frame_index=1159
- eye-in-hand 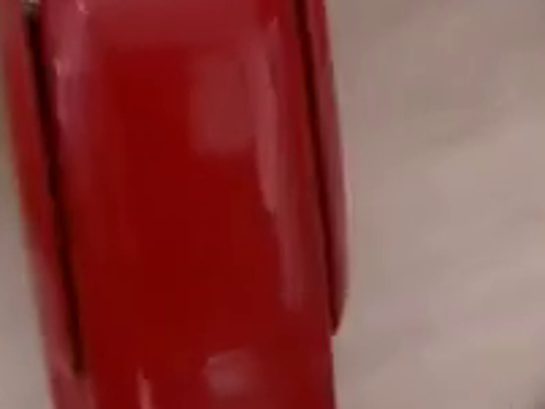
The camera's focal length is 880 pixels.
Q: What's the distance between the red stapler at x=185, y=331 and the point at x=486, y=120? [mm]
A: approximately 82 mm
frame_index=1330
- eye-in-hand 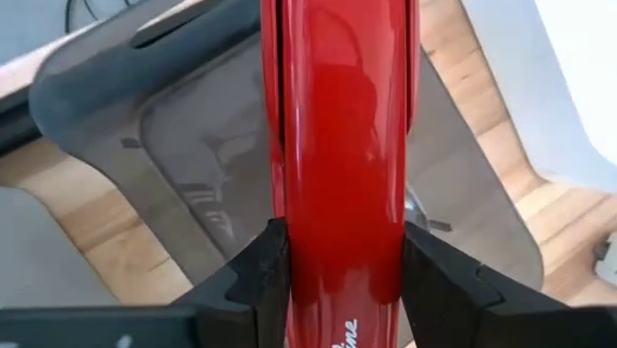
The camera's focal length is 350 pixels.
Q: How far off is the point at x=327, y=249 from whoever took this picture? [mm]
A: approximately 89 mm
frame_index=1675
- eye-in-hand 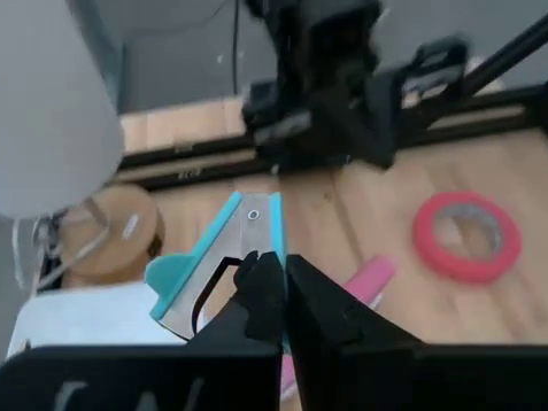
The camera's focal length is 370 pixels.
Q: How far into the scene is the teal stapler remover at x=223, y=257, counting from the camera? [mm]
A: approximately 124 mm
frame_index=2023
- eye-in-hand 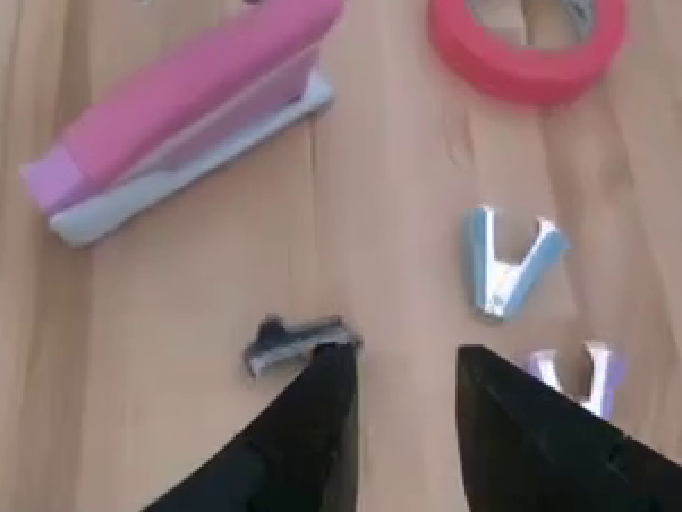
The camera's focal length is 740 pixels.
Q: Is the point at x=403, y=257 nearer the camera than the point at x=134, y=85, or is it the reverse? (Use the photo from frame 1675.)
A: the point at x=403, y=257
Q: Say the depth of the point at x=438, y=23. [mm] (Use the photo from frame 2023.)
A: approximately 433 mm
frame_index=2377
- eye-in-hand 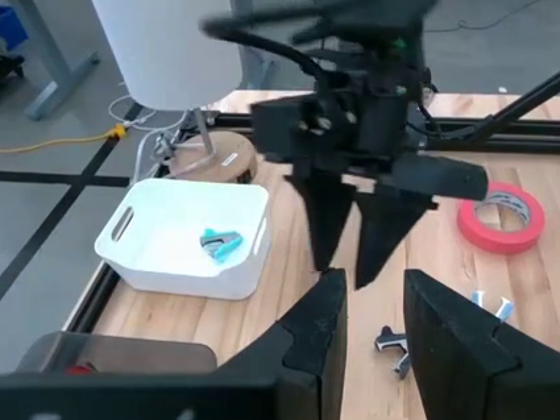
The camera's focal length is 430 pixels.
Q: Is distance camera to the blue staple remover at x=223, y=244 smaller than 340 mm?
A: no
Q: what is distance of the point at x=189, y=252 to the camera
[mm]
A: approximately 612 mm
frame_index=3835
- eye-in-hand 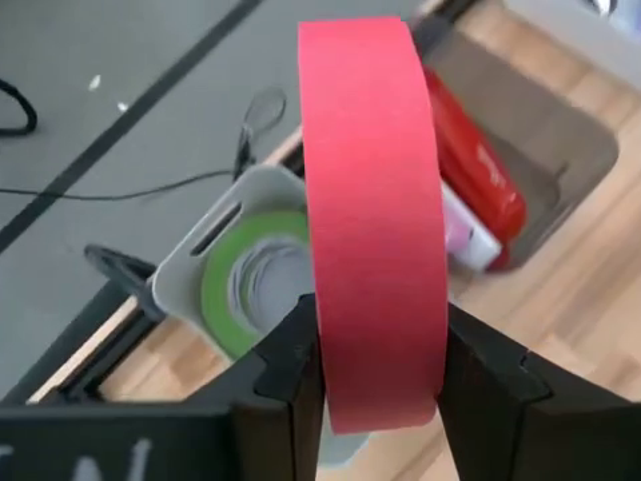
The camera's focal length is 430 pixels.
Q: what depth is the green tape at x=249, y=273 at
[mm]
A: approximately 360 mm
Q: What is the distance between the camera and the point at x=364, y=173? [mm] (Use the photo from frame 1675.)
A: approximately 560 mm
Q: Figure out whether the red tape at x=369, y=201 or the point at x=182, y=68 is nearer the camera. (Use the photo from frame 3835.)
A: the red tape at x=369, y=201
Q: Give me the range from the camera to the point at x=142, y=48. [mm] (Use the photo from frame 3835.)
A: approximately 1618 mm
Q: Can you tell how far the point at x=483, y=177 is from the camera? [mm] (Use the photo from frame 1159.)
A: approximately 167 mm
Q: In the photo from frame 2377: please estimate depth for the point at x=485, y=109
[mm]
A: approximately 775 mm
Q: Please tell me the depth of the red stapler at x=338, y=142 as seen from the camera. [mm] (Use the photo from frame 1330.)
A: approximately 84 mm
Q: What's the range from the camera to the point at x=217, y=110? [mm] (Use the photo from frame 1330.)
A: approximately 210 mm
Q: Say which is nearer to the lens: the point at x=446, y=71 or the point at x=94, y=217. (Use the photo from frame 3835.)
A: the point at x=446, y=71
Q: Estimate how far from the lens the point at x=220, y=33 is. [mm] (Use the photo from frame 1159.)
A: approximately 101 mm
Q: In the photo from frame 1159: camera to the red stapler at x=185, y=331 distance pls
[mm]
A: approximately 103 mm
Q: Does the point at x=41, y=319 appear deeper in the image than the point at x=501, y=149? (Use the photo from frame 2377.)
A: yes
